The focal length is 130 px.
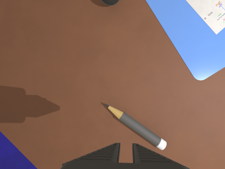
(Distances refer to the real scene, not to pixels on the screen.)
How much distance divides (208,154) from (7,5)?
47.4 centimetres

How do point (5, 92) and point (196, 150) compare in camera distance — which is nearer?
point (196, 150)

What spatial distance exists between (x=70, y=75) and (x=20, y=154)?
56.65 inches

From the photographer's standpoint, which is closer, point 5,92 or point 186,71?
point 186,71

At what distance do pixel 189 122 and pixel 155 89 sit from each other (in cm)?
8.7

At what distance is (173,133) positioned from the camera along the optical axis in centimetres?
24.2

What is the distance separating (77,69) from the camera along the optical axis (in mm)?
264

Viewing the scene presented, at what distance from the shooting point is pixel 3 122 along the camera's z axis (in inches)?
11.33

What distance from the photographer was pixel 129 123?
0.774 ft

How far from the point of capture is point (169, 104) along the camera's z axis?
242 millimetres

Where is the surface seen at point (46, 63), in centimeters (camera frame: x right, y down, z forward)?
(-12.5, -3.9, 27.3)

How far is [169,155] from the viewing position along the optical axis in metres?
0.24

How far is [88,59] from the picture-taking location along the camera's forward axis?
0.26 metres

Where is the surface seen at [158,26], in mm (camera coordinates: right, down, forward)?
(86, -108, 241)

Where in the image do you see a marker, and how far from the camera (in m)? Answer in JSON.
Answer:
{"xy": [138, 128], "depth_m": 0.234}

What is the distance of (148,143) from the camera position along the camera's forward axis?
0.25 m

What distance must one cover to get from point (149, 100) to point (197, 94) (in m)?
0.09
